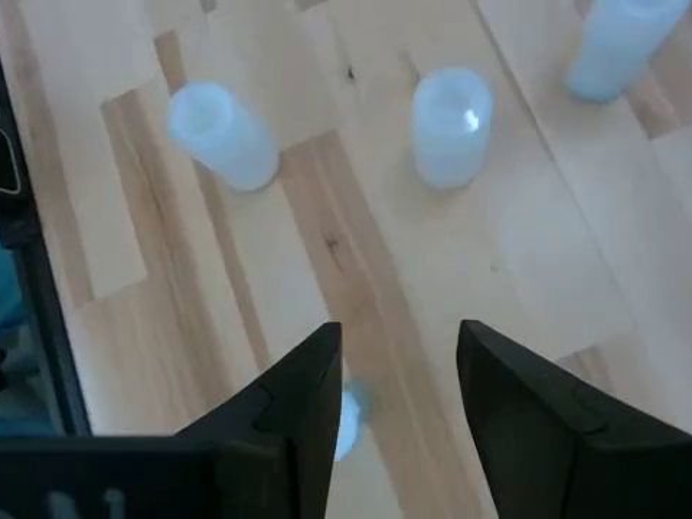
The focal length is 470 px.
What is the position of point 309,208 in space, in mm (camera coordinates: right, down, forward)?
(-19, -27, 249)

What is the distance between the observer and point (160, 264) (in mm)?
259

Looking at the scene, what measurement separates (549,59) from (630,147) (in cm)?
6.1

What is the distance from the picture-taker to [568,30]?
24.1cm

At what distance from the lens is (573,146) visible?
0.231 metres

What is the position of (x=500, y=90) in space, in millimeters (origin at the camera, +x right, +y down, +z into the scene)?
(81, -88, 242)

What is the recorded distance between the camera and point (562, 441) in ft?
0.195

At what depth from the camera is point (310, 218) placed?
0.815ft

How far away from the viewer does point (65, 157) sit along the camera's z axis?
282 millimetres

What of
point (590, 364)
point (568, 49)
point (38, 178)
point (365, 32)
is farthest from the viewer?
point (38, 178)

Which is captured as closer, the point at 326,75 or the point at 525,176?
the point at 525,176

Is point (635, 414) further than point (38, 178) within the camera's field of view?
No

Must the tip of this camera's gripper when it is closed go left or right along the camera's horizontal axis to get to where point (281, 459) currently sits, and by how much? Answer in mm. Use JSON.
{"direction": "left", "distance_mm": 21}

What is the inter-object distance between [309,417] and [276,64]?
24.2cm

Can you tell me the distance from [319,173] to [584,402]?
0.668ft

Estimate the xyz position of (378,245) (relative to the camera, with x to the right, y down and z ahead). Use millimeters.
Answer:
(17, -7, 239)

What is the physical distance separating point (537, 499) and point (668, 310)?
0.616ft

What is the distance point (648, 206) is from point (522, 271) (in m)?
0.067

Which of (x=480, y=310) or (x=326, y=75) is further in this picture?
(x=326, y=75)

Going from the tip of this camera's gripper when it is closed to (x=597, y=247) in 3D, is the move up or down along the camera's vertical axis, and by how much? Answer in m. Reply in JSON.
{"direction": "up", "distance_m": 0.026}

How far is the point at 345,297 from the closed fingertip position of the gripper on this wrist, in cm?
13.0

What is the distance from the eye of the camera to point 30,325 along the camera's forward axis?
0.265 meters

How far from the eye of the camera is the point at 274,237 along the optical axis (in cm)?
25.0

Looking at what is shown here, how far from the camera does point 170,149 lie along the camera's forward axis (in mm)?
270

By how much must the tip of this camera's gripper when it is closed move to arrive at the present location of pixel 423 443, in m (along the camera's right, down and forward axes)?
(0.024, 0.067, 0.111)

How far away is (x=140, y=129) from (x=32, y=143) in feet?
0.237

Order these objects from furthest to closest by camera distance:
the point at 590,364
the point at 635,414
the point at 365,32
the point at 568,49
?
the point at 365,32
the point at 568,49
the point at 590,364
the point at 635,414
